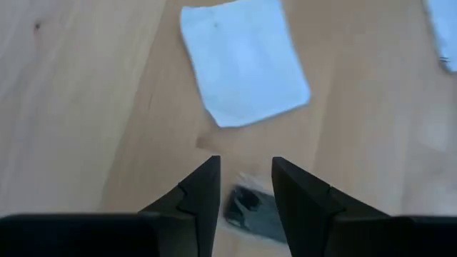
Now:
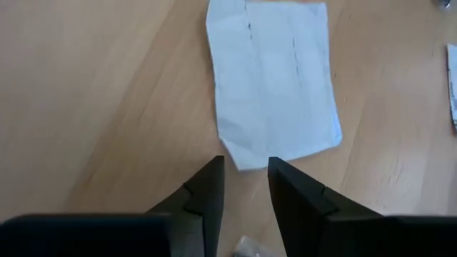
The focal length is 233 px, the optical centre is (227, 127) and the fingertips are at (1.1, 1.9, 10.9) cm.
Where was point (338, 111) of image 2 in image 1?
[304, 74]
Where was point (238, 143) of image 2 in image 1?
[221, 111]
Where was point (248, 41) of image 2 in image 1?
[219, 35]
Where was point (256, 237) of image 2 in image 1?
[251, 172]
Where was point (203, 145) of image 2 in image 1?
[196, 117]
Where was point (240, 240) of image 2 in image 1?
[239, 173]
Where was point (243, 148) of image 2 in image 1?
[226, 114]
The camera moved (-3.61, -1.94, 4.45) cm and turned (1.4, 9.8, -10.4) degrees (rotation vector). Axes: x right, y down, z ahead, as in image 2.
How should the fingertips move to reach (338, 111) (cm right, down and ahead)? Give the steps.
In image 1: (304, 74)
Lens distortion: small
With the camera's turn undone = (304, 74) rotated by (-1.4, -9.8, 10.4) degrees = (269, 93)
Shift in x = 269 - 338 = -69 px
Pixels from centre = 269 - 227 = 42 px
Depth = (focal length * move right - pixels from centre * move ahead) / shift = (233 * (-3.61) - 42 * 4.45) / (-69) = (-841.13 - 186.9) / (-69) = -1028.03 / (-69) = 14.9 cm
Right of the camera = (x - centre x) * depth / focal length = (338 - 227) * 14.9 / 233 = 7.1 cm
Down from the camera = (y - centre y) * depth / focal length = (111 - 127) * 14.9 / 233 = -1.0 cm
From the fingertips = (right, down, depth) - fingertips = (7.1, -1.0, 14.9) - (1.1, 1.9, 10.9) = (6.0, -2.9, 4.0) cm
Between the fingers? no
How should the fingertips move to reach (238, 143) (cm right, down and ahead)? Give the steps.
In image 1: (221, 111)
Lens distortion: small
With the camera's turn undone = (221, 111) rotated by (-1.4, -9.8, 10.4) degrees = (183, 112)
Shift in x = 183 - 238 = -55 px
Pixels from centre = 183 - 227 = -44 px
Depth = (focal length * move right - pixels from centre * move ahead) / shift = (233 * (-3.61) - (-44) * 4.45) / (-55) = (-841.13 - (-195.8)) / (-55) = -645.33 / (-55) = 11.7 cm
Right of the camera = (x - centre x) * depth / focal length = (238 - 227) * 11.7 / 233 = 0.6 cm
Down from the camera = (y - centre y) * depth / focal length = (143 - 127) * 11.7 / 233 = 0.8 cm
From the fingertips = (right, down, depth) - fingertips = (0.6, 0.8, 11.7) - (1.1, 1.9, 10.9) = (-0.5, -1.1, 0.8) cm
Between the fingers? maybe
